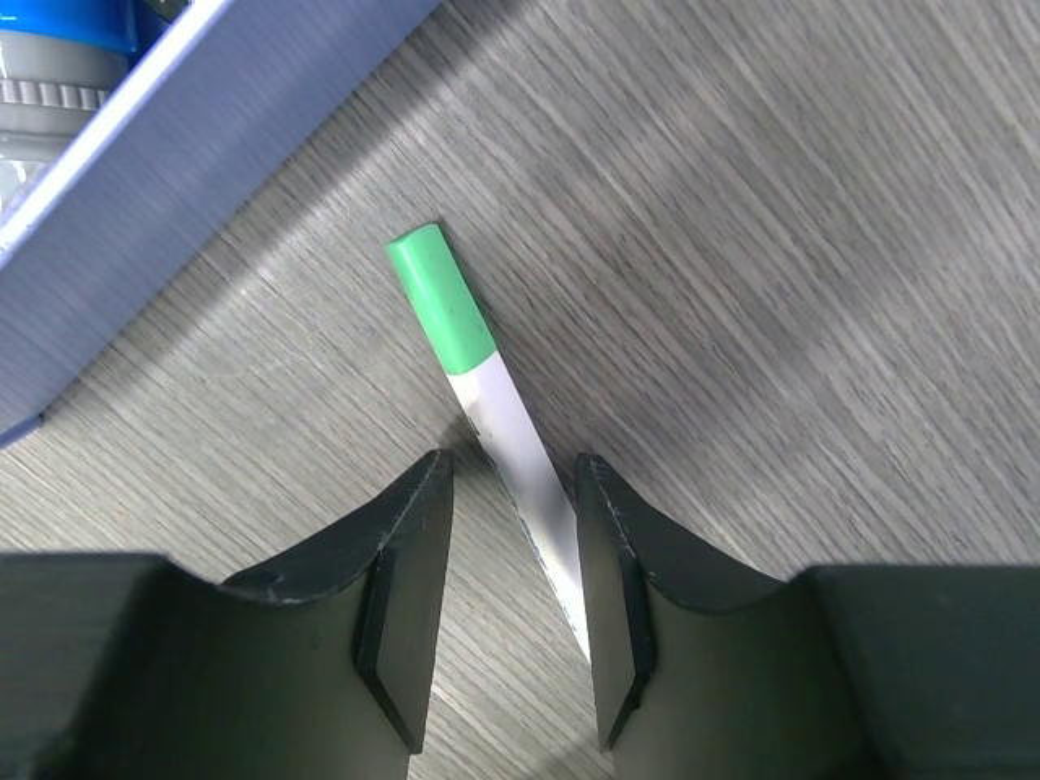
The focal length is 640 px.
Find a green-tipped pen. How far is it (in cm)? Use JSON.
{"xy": [472, 350], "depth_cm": 13.4}
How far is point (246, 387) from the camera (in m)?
0.15
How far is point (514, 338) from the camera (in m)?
0.14
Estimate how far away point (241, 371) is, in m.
0.15
